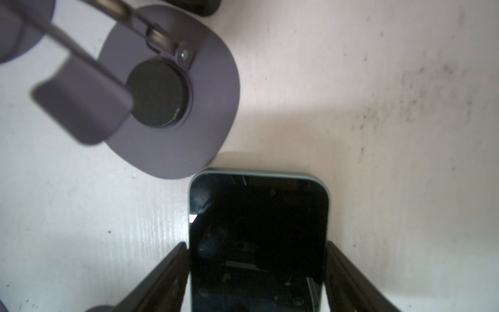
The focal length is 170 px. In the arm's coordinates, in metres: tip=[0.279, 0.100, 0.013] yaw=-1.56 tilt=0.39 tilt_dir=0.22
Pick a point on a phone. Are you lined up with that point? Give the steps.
Phone: at (258, 243)
Where the gripper would land: (254, 251)
Error right in the picture ≈ 0.002 m
Error up in the picture ≈ 0.004 m
Picture right, in the arm's axes = (cos(yaw), sin(yaw)) = (cos(-1.56), sin(-1.56)) = (0.011, -1.000)
Picture up, in the arm's axes = (-sin(yaw), cos(yaw)) = (1.000, 0.011)
Move = error right × picture right + error up × picture up = 0.002 × (0.011, -1.000) + 0.004 × (1.000, 0.011) = (0.004, -0.002) m
Goal = tip + move = (0.279, 0.100) + (0.004, -0.002) = (0.283, 0.098) m
Length of the move = √(0.004² + (-0.002)²) = 0.004 m
Lined up (within 0.02 m)? 0.004 < 0.02, so yes
